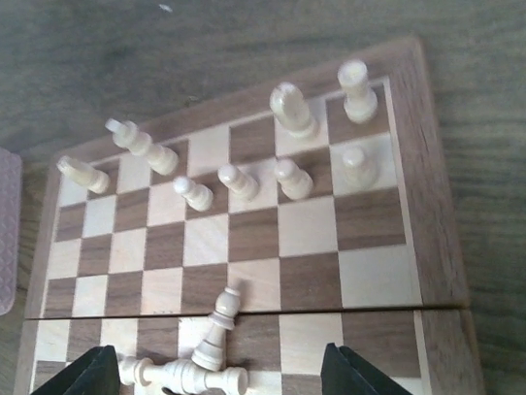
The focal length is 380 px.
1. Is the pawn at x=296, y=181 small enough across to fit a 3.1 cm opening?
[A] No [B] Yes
B
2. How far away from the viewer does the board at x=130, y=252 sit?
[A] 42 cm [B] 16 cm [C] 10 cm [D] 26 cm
D
